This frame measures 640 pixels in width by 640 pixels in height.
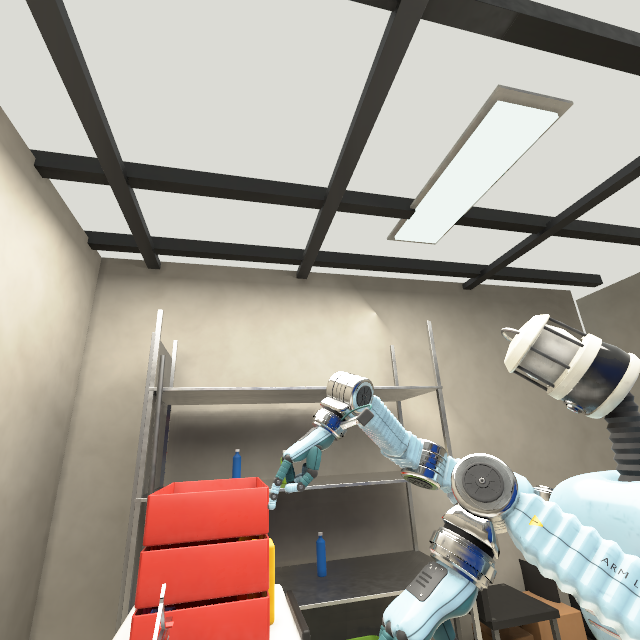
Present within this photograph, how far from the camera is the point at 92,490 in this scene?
2411 millimetres

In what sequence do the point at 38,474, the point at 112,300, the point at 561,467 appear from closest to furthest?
the point at 38,474
the point at 112,300
the point at 561,467

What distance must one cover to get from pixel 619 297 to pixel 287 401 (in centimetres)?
388.2

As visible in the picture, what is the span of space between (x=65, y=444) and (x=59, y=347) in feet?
2.32

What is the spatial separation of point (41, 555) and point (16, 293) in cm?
165.8

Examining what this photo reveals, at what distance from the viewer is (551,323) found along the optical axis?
12.707 ft

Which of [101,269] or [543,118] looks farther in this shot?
[101,269]

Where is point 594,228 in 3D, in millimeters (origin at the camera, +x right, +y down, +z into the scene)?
(2255, -752, 2887)

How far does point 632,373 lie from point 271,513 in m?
2.58

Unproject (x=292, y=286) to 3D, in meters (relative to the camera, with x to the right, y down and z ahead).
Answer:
(-0.258, -0.314, 3.296)

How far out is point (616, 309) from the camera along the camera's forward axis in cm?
394.1

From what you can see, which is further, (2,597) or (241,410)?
(241,410)

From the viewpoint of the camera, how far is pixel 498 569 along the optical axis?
9.352ft

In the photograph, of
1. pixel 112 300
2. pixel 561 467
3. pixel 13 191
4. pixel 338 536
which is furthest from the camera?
pixel 561 467

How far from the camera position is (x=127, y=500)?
7.996 feet

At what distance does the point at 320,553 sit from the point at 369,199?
2361 millimetres

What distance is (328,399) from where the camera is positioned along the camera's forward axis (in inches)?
25.61

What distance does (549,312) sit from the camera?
154.38 inches

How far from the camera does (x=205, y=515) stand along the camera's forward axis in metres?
1.12

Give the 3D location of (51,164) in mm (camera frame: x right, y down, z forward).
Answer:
(-1515, -877, 1983)

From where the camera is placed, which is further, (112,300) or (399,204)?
(112,300)

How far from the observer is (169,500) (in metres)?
1.11

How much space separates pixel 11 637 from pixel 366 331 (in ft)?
9.90
